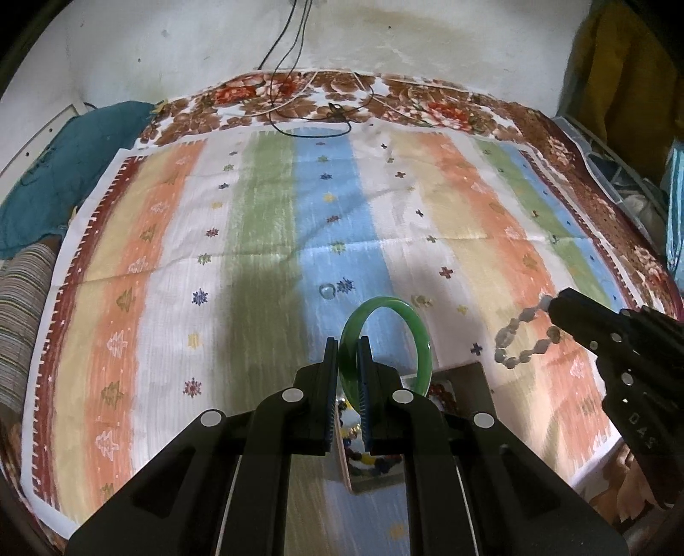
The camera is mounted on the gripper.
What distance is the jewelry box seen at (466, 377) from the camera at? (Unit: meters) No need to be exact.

0.23 m

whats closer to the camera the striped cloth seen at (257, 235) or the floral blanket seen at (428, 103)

the striped cloth

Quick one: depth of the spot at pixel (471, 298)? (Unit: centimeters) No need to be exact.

33 cm

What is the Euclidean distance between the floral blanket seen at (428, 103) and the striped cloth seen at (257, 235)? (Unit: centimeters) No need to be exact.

71 cm

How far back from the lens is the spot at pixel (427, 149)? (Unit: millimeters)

550 mm

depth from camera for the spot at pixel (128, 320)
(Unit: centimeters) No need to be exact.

26 cm

